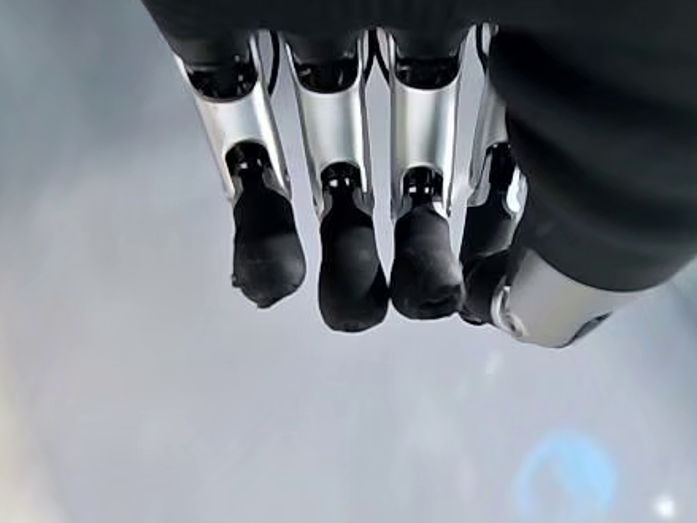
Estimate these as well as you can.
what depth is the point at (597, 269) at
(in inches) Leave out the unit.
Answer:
2.9
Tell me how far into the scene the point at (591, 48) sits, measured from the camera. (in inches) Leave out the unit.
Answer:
2.0
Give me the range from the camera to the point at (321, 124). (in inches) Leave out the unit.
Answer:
5.3
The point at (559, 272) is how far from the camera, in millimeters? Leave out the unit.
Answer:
78
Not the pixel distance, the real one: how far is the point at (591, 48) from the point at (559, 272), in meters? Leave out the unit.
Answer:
0.037
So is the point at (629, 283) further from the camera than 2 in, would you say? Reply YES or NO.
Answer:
YES
